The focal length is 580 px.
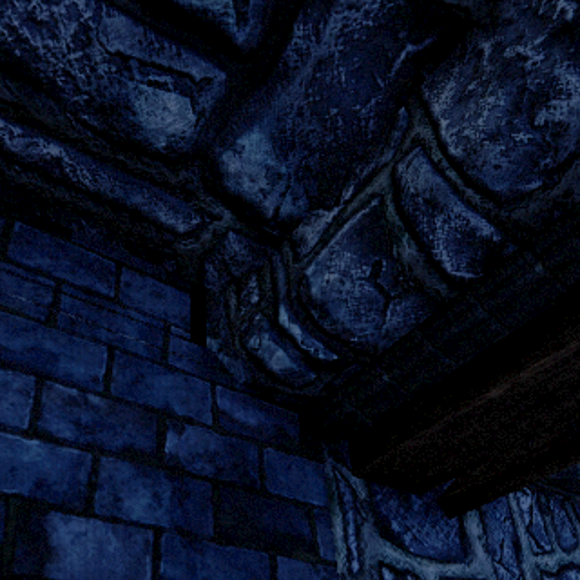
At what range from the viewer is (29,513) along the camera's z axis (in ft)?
4.18

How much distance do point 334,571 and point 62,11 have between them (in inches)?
68.0

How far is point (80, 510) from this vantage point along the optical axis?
136 cm

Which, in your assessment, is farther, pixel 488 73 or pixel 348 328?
pixel 348 328

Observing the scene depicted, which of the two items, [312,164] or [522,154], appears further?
[312,164]

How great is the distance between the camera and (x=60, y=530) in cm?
129

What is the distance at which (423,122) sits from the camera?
1.69 metres

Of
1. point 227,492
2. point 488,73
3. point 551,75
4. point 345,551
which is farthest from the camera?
point 345,551

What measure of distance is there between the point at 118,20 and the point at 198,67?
0.74ft

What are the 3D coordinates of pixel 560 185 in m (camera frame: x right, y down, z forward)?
(0.63, -0.22, 1.51)

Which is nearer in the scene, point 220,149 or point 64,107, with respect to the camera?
point 64,107

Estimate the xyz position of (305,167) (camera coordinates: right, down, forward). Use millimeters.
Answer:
(36, -357, 1909)

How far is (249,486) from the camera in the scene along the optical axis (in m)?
1.74

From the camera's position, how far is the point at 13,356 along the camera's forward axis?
153 cm

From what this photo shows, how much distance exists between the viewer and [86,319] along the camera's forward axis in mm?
1771

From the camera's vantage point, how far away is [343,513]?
1.91 metres

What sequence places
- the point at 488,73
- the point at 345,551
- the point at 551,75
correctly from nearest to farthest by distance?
the point at 551,75, the point at 488,73, the point at 345,551

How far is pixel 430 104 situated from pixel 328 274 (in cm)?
51

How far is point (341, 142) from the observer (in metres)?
1.86

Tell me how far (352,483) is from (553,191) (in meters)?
1.13

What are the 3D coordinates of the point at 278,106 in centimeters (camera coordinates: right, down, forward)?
(-5, -50, 176)

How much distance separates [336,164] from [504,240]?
0.57 meters

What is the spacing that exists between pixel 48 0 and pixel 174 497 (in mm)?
1303
